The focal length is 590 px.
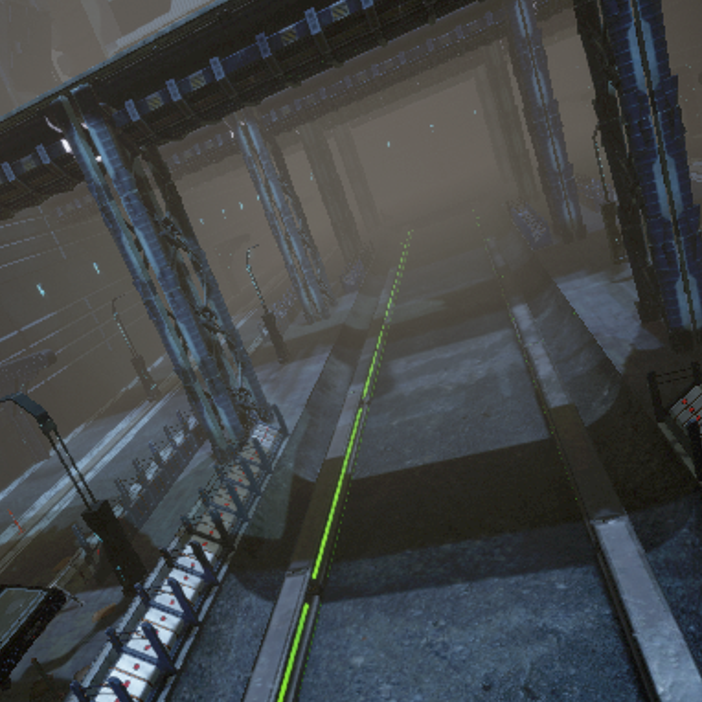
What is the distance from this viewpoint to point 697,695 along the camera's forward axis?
818 cm

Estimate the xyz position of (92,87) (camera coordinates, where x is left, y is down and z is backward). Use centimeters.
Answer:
(746, -753, -1645)

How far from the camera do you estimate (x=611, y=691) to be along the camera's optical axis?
9.34 metres

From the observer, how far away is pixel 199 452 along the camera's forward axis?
21.1 meters

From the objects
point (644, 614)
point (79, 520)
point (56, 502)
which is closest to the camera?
point (644, 614)

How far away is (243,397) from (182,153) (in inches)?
679

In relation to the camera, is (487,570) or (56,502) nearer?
(487,570)

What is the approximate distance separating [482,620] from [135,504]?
10757mm

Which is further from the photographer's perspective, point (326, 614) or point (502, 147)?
point (502, 147)

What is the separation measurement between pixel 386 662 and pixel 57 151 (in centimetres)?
1571

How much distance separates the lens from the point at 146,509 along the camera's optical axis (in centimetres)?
1759

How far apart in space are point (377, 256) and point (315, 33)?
109 ft

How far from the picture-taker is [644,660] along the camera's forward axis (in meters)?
8.86

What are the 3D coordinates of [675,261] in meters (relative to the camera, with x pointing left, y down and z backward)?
(-7.92, -2.17, -15.38)

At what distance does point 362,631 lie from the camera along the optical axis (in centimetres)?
1205

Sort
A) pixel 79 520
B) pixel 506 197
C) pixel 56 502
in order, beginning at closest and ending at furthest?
pixel 79 520 → pixel 56 502 → pixel 506 197

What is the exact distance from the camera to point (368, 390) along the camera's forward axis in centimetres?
2367

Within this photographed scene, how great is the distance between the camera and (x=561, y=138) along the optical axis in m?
28.5

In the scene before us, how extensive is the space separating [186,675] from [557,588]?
7.39 meters

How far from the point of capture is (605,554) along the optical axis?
11.0 metres

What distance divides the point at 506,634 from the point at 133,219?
1416 centimetres

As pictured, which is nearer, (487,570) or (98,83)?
(487,570)

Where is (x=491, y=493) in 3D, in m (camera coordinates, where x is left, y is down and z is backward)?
(-3.45, 3.61, -15.06)
